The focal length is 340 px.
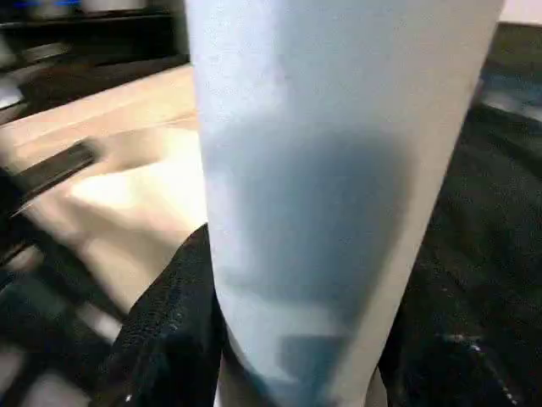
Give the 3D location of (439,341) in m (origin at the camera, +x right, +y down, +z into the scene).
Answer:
(0.032, 0.026, 0.062)

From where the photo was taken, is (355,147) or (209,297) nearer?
(355,147)

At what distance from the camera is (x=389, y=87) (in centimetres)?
4.6

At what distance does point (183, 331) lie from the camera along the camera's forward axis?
0.061 m

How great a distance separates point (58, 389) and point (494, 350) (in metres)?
0.168

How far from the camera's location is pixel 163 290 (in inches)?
2.73

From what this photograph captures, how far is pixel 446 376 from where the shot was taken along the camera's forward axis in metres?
0.061

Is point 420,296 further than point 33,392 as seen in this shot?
No

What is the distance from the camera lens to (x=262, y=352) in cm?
6.9

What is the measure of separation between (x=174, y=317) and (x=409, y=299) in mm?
48

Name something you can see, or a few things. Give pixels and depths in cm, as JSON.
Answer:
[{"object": "tube", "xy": [339, 170], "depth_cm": 5.0}]

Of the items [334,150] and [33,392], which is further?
[33,392]

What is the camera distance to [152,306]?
6.6 centimetres

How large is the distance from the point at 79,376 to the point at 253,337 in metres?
0.126

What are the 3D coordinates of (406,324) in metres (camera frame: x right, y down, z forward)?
(0.028, 0.025, 0.069)

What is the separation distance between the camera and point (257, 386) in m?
0.075

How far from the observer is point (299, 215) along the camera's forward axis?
2.11 inches
